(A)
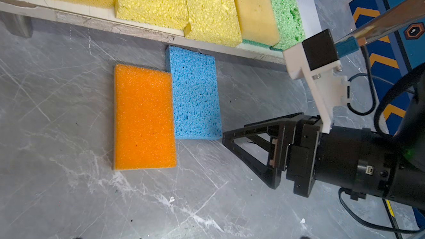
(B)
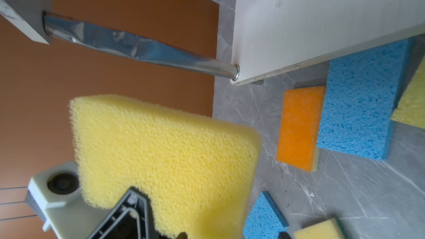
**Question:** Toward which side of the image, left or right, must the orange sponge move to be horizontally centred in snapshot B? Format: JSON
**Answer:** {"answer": "left"}

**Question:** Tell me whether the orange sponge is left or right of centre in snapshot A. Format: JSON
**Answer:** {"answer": "left"}

